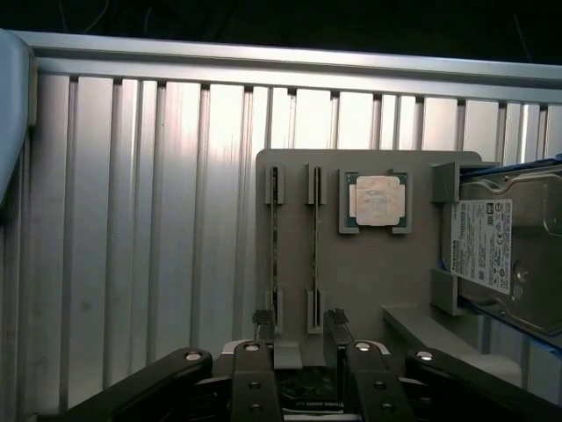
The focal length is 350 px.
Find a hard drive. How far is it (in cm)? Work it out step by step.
Position in the image: (502, 232)
Edges: (501, 169), (501, 320)
Size in the image = 320 - 169 = 151 px
True size ≈ 10.3 cm
Distance = focal length * true size / size in the image = 350 * 10.3 / 151 = 23.9 cm
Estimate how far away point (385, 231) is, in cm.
31.3
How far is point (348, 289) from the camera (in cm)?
31.4
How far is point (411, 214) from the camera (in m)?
0.30
